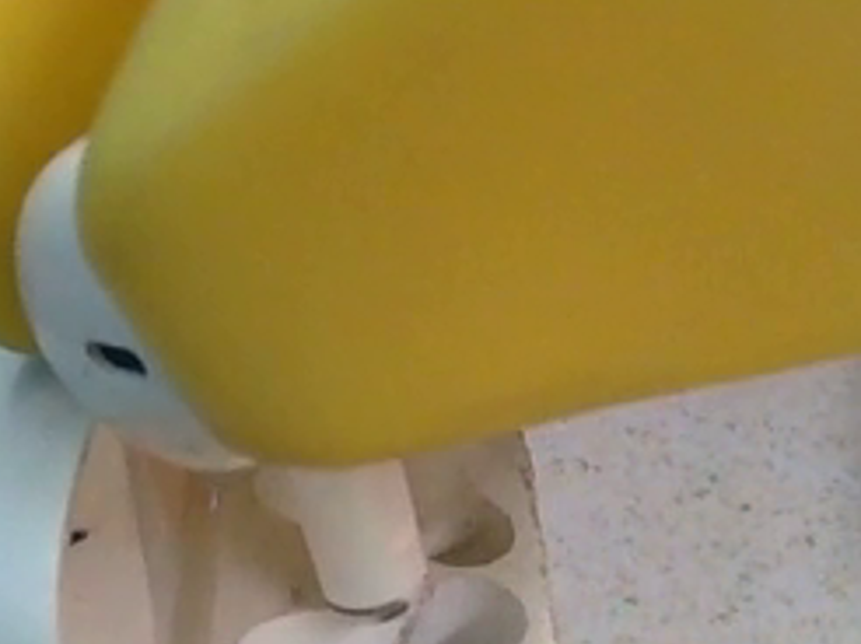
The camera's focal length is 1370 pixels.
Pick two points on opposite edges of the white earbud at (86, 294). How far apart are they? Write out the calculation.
Physical size ≈ 1.3 cm
Opposite edges: (31, 191), (174, 460)
Size in the image = √((174 − 31)² + (460 − 191)²) = 305 px
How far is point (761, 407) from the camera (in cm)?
51.5
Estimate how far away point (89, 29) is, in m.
0.063
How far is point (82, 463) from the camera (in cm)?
6.1
